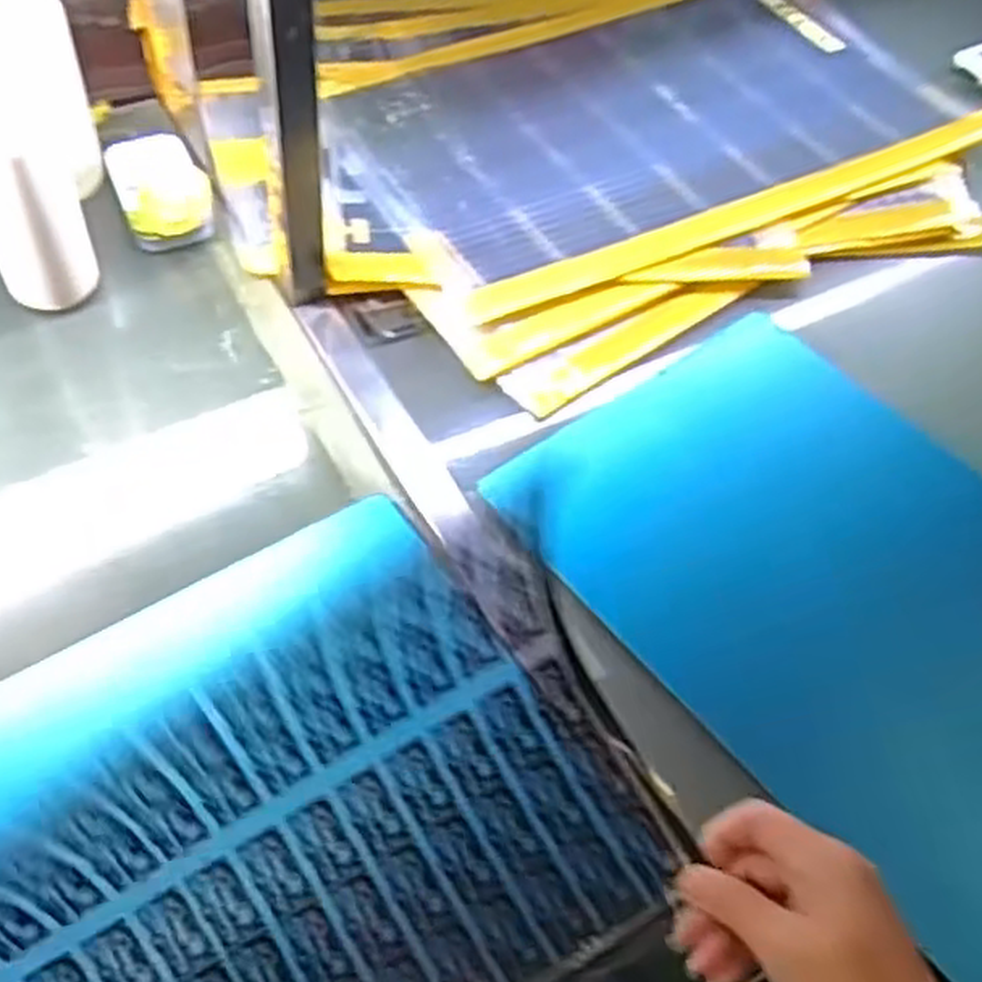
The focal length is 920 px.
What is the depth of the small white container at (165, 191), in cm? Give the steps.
Edges: (142, 135), (183, 246)
Real size ≈ 9.6 cm
Size in pixels = √((183 − 142)² + (246 − 135)²) = 118 px
Depth = focal length × real size ÷ size in pixels = 920 × 9.6 ÷ 118 = 74.8 cm
